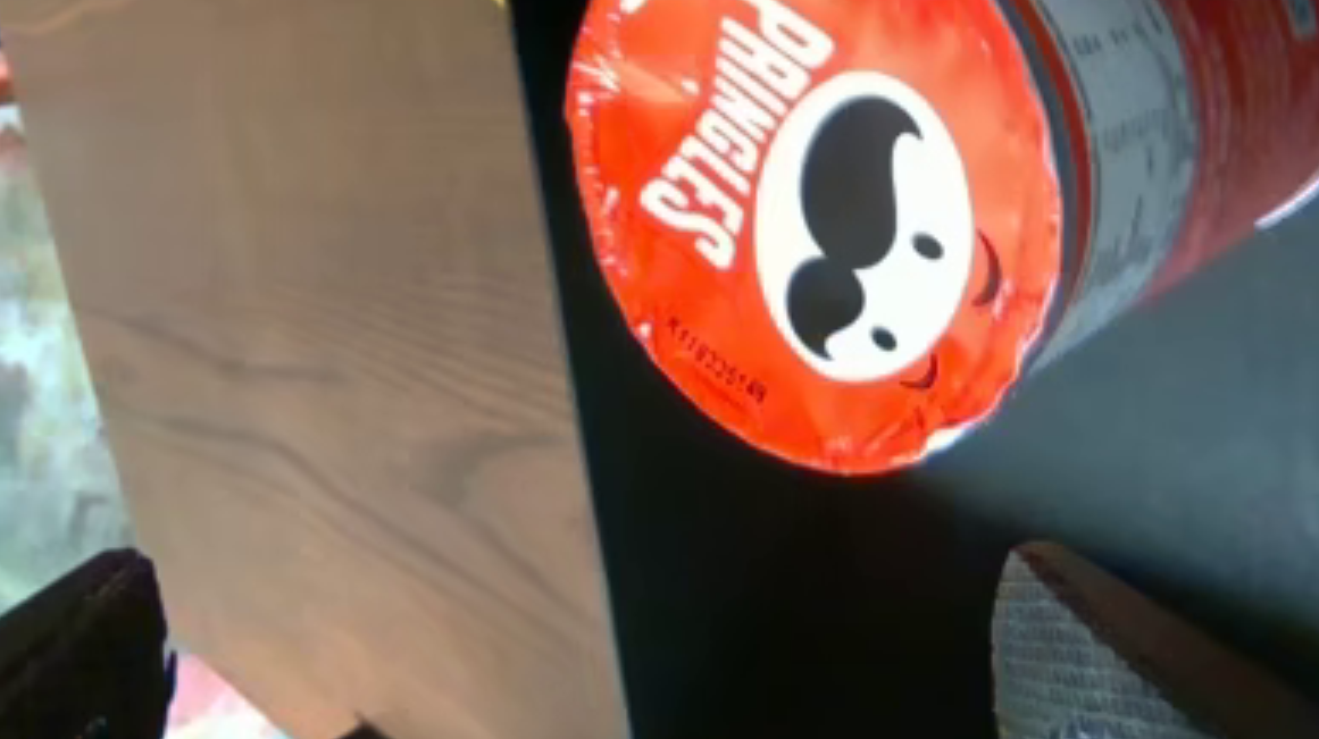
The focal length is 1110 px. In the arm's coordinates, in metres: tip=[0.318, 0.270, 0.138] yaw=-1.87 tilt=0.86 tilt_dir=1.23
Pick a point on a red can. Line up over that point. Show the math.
Red can: at (956, 93)
Where the gripper would land: (895, 428)
Error right in the picture ~ 0.000 m
Error up in the picture ~ 0.039 m
Picture right, in the arm's axes = (cos(yaw), sin(yaw)) = (cos(-1.87), sin(-1.87)) = (-0.295, -0.956)
Picture up, in the arm's axes = (-sin(yaw), cos(yaw)) = (0.956, -0.295)
Move = error right * picture right + error up * picture up = 0.000 * (-0.295, -0.956) + 0.039 * (0.956, -0.295) = (0.037, -0.012) m
Goal = tip + move = (0.318, 0.270) + (0.037, -0.012) = (0.355, 0.258) m
Distance to move = sqrt(0.037**2 + (-0.012)**2) = 0.039 m
Lined up before moving (within 0.02 m)? 0.039 >= 0.02, so no
